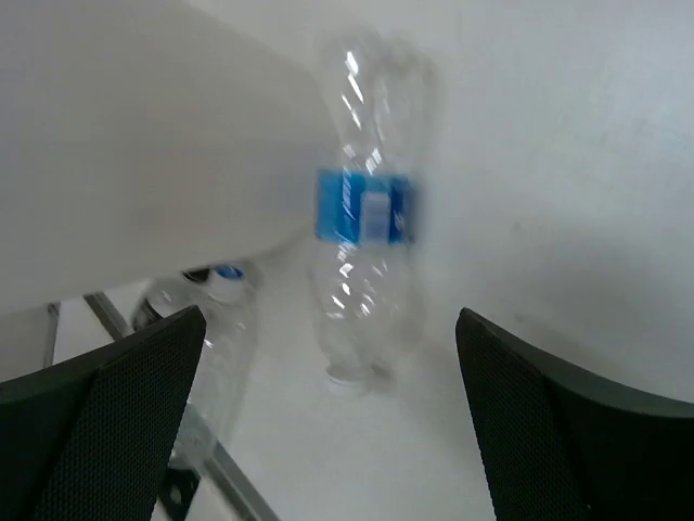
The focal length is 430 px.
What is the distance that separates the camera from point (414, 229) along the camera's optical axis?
0.299 m

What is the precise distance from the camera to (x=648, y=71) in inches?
8.36

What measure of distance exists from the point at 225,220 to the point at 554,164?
0.638ft

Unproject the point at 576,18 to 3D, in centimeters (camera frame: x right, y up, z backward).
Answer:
(12.5, 13.5, -22.9)

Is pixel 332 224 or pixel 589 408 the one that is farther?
pixel 332 224

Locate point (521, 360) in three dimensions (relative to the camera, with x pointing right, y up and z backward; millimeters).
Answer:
(39, -21, -95)

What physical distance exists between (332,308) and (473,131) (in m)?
0.172

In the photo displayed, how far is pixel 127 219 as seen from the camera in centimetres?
19.8

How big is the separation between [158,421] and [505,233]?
0.219 meters

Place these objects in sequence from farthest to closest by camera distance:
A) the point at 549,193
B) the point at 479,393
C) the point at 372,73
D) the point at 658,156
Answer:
1. the point at 372,73
2. the point at 549,193
3. the point at 658,156
4. the point at 479,393

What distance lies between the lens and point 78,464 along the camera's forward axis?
0.081 m

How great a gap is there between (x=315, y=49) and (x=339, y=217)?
0.162 metres

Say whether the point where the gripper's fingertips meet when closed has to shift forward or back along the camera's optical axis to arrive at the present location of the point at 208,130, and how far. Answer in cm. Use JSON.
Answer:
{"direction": "forward", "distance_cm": 5.8}

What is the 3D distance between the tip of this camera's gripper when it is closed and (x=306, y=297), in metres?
0.219

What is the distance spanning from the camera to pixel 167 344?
11.9 centimetres

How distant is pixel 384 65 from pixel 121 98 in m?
0.194

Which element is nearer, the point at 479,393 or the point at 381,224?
the point at 479,393

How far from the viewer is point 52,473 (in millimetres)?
74

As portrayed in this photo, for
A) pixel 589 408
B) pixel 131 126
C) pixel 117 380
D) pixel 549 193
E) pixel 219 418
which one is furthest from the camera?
pixel 219 418

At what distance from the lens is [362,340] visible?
0.334 m

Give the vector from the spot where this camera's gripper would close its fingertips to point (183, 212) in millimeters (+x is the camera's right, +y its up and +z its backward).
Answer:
(-80, 45, -73)

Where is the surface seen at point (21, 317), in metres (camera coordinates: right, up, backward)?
(-0.529, -0.082, -0.681)

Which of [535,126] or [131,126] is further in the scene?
[535,126]

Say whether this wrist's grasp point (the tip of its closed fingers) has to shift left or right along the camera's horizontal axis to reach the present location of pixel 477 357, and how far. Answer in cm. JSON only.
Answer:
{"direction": "right", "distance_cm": 4.5}

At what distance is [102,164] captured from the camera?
17.1 centimetres

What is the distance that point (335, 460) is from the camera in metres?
0.363

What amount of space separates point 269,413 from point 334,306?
0.140m
